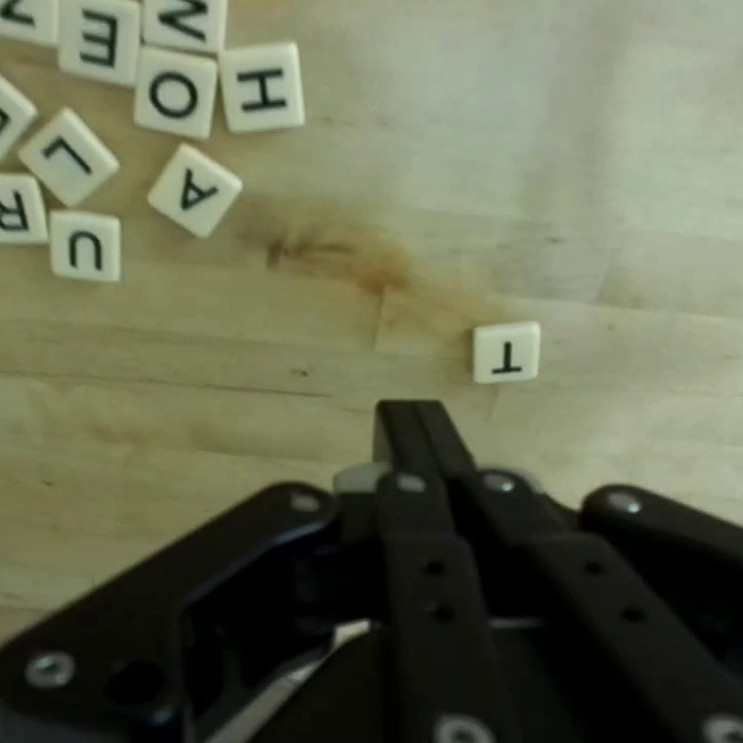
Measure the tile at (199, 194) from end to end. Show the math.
True span ≈ 1.9 cm
Edges: (163, 171), (226, 212)
Apparent span = sqrt((226 - 163)^2 + (212 - 171)^2) = 75 px
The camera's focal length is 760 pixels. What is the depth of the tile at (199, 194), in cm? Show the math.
Depth = focal length * true span / apparent span = 760 * 1.9 / 75 = 19.3 cm
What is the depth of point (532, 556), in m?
0.101
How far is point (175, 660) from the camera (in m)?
0.090
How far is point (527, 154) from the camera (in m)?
0.191
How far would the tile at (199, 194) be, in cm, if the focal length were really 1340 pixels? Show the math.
Depth = focal length * true span / apparent span = 1340 * 1.9 / 75 = 33.9 cm
